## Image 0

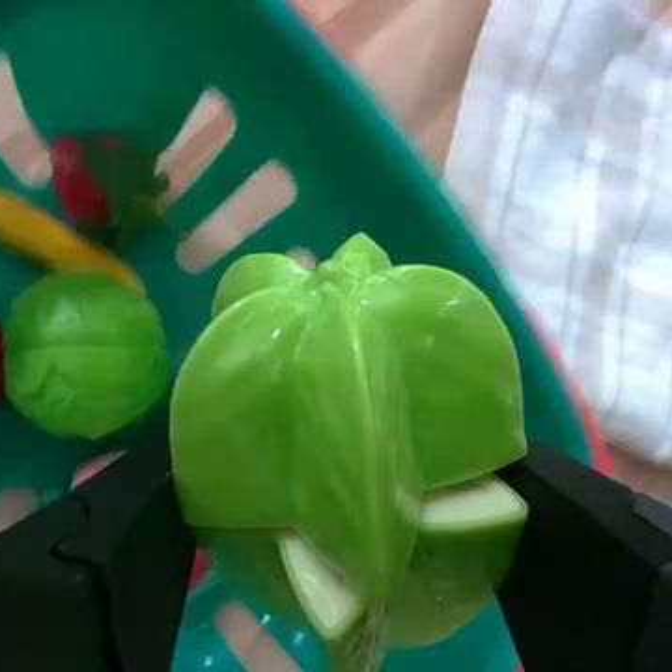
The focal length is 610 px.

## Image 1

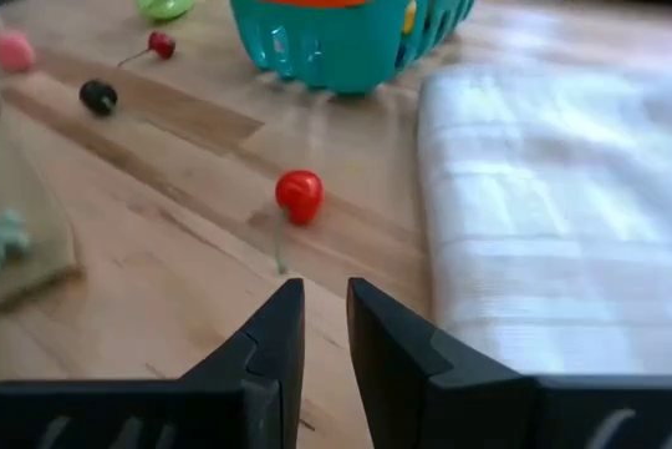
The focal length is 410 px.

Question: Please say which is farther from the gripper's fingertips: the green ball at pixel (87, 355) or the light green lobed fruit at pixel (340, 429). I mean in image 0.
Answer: green ball

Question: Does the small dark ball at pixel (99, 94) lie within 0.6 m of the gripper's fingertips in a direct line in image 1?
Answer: yes

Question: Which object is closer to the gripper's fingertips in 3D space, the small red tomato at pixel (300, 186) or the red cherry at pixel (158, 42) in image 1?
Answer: small red tomato

